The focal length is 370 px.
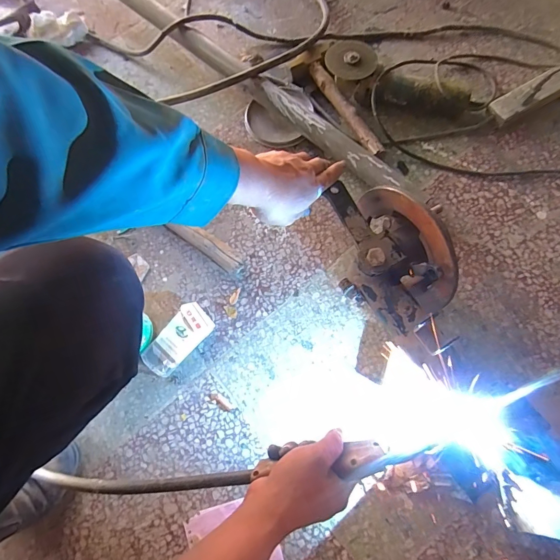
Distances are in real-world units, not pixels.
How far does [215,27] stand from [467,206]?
725 millimetres

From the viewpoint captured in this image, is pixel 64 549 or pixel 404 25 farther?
pixel 404 25

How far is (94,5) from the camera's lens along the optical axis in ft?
3.165

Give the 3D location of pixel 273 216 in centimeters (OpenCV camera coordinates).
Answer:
(-0.8, -8.0, 46.4)

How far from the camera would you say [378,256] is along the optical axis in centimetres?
50.5

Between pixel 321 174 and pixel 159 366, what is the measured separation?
40.1 cm

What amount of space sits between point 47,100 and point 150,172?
8.4 centimetres

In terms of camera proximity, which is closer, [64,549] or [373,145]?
[64,549]

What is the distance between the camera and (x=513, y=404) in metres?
0.487

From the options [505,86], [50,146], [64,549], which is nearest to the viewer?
[50,146]

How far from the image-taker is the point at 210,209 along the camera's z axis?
0.387m

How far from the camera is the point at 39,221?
0.845 ft

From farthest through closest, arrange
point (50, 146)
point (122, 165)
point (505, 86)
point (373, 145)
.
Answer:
1. point (505, 86)
2. point (373, 145)
3. point (122, 165)
4. point (50, 146)

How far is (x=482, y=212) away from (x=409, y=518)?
541mm

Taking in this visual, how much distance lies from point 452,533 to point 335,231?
50.9 cm

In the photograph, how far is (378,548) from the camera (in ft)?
1.732

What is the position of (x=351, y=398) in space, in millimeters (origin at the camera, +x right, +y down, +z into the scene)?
(116, 191, 598)

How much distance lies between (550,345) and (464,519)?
0.309m

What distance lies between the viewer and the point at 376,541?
1.743ft

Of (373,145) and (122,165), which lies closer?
(122,165)

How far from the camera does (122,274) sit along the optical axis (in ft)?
1.214

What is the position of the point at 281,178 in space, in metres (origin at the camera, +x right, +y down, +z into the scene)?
(0.001, -0.123, 0.445)

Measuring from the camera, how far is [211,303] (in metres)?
0.668
